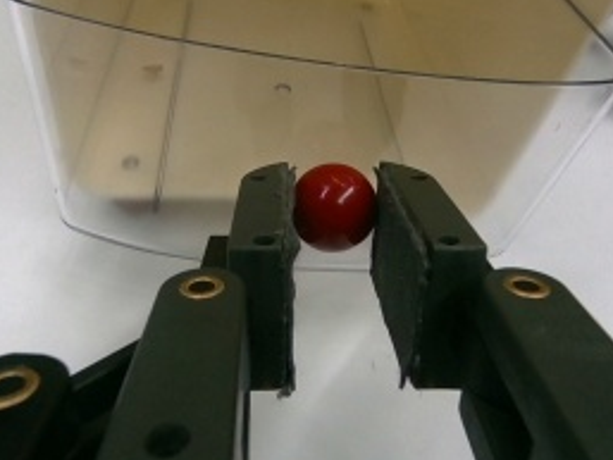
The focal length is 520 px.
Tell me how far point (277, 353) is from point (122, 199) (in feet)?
0.283

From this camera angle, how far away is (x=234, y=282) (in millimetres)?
74

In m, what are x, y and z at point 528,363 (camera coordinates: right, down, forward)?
(0.025, 0.015, 0.060)

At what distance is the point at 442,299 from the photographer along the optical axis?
0.080m

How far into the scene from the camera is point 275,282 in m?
0.078

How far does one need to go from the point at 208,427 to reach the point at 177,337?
1.6 cm

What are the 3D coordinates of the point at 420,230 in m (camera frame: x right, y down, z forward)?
(0.018, 0.000, 0.084)

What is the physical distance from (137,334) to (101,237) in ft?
0.118

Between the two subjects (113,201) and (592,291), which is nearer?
(113,201)

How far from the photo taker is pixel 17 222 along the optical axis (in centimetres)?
15.5

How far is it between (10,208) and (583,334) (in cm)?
15.8

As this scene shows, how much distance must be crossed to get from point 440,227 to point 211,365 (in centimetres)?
4.4

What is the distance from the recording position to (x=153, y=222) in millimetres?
153

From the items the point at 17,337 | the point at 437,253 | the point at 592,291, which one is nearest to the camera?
the point at 437,253

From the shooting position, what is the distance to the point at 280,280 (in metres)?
0.078

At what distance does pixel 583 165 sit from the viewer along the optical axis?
231 millimetres

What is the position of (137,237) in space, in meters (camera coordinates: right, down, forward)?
(-0.051, 0.002, 0.156)

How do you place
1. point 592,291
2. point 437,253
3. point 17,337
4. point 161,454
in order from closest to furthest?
point 161,454
point 437,253
point 17,337
point 592,291

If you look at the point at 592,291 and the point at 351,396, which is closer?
the point at 351,396

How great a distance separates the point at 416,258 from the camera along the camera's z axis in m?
0.082

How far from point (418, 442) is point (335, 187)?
0.074 meters

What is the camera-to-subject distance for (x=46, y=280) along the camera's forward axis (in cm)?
14.4

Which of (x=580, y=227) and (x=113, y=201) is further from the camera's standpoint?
(x=580, y=227)
